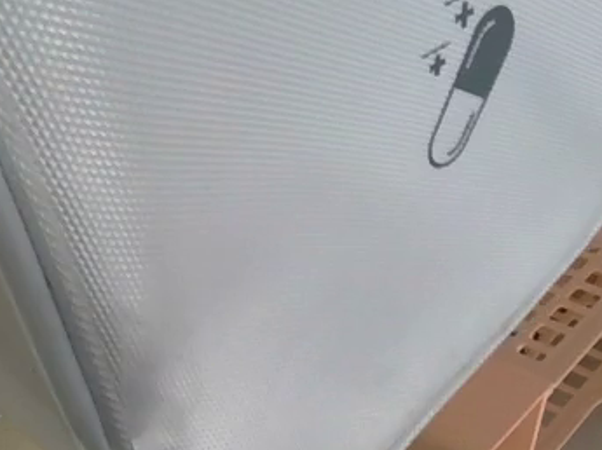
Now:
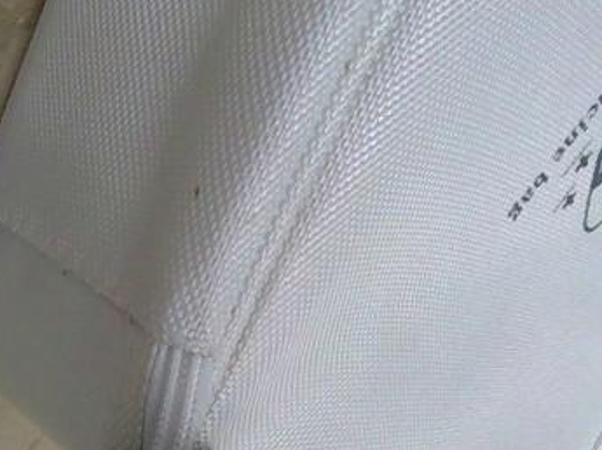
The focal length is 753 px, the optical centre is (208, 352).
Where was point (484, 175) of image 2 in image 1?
out of view
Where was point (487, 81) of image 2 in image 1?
out of view
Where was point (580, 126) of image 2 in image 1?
out of view
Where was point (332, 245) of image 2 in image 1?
out of view
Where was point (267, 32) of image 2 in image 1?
out of view
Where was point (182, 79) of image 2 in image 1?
out of view
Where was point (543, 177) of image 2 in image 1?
out of view
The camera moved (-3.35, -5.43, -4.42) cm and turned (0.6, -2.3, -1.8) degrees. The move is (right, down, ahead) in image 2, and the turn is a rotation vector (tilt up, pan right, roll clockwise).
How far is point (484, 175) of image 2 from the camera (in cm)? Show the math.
In image 1: out of view, so can't triangulate
Estimated depth ≈ 15.6 cm
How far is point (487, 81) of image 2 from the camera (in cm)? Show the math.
In image 1: out of view, so can't triangulate
Estimated depth ≈ 14.3 cm
